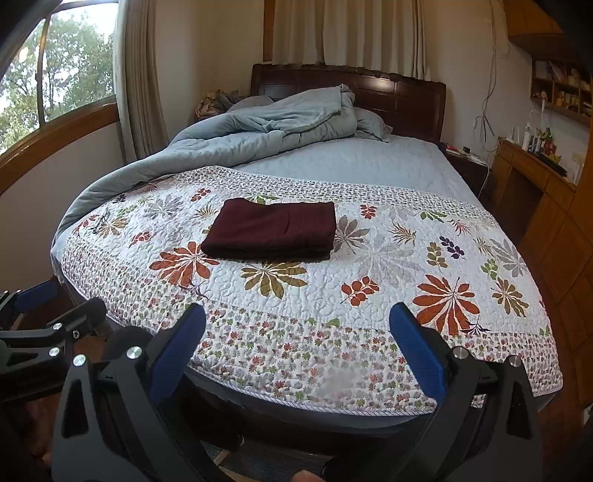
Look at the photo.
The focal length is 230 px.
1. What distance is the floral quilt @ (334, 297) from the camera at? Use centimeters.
44.3 cm
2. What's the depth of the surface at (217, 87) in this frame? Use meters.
1.918 m
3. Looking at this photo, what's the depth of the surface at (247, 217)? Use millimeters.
616 mm
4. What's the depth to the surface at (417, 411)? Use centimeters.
25.6 cm
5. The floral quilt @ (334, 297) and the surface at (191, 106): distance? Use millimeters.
2239 mm
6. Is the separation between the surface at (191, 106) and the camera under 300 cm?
yes
